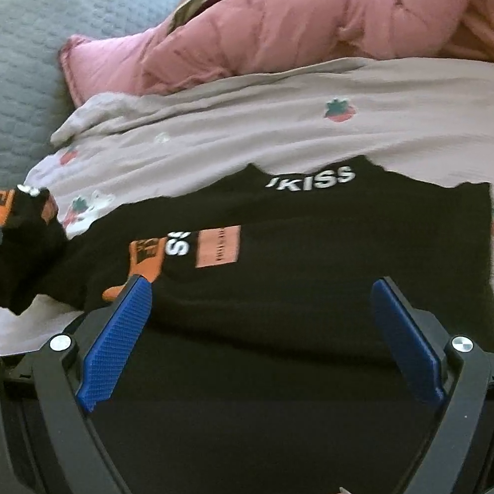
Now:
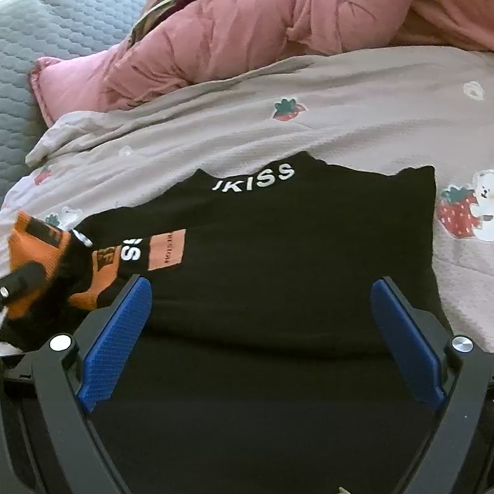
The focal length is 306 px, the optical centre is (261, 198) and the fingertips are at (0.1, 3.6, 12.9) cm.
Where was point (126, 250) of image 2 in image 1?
[172, 244]
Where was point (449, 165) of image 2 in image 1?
out of view
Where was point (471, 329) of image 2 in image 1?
out of view
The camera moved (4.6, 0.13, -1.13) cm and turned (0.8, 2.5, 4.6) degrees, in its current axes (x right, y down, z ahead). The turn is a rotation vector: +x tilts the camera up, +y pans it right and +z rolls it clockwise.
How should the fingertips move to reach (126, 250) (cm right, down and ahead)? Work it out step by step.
In image 1: (172, 244)
Lens distortion: too large to triangulate
Depth ≈ 30.2 cm
Right of the camera ≈ -14.5 cm
Down from the camera ≈ 5.6 cm
From the fingertips = (right, down, depth) − fingertips = (-14.5, 5.6, 30.2) − (0.1, 3.6, 12.9) = (-14.6, 2.0, 17.3) cm
Between the fingers? no
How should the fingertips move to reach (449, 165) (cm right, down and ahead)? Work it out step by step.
In image 1: out of view, so can't triangulate
Depth ≈ 27.5 cm
Right of the camera ≈ 19.7 cm
Down from the camera ≈ -3.5 cm
From the fingertips = (right, down, depth) − fingertips = (19.7, -3.5, 27.5) − (0.1, 3.6, 12.9) = (19.6, -7.1, 14.6) cm
Between the fingers? no
